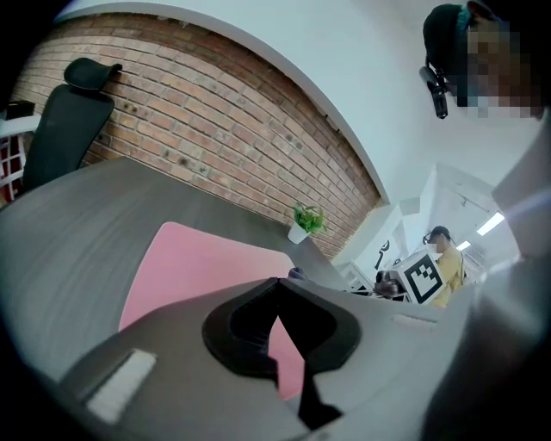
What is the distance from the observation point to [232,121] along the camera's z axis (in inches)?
18.92

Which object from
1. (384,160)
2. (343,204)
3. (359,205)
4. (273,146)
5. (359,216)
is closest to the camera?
(273,146)

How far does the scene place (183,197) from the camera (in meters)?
0.428

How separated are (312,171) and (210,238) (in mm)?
653

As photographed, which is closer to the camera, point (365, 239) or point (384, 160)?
point (384, 160)

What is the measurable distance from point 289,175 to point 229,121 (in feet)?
1.339

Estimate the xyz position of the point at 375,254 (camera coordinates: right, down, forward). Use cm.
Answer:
(119.3, 45.5, 131.2)

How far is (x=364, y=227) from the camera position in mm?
1187

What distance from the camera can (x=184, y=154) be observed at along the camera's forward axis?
18.67 inches

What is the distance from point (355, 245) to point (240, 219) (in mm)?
1198

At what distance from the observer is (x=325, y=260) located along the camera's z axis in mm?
711

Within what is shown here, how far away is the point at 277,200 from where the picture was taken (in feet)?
2.474

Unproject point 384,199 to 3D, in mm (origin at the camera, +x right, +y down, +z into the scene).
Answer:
(1047, -172, 1047)

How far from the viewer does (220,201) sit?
591 mm

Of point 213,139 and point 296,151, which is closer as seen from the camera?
point 213,139

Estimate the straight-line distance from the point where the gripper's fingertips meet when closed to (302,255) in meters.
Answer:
0.529

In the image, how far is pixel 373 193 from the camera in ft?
3.485

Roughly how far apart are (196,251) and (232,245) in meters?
0.116

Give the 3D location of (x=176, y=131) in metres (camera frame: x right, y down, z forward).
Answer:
(-0.432, -0.370, 0.415)

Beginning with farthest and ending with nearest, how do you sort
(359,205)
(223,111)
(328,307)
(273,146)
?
(359,205)
(273,146)
(223,111)
(328,307)

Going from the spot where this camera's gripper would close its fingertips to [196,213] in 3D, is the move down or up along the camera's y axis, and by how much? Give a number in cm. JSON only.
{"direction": "up", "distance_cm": 6.6}

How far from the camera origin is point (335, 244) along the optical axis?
1.204 meters

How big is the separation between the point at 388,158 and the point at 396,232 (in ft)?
5.021

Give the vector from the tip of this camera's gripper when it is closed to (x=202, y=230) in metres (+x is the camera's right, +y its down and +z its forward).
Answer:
(-0.229, -0.013, 0.243)

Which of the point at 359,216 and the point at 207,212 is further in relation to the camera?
the point at 359,216

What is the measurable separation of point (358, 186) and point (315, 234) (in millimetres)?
534

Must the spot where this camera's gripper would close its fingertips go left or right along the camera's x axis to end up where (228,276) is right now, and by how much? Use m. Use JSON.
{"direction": "left", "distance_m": 0.120}
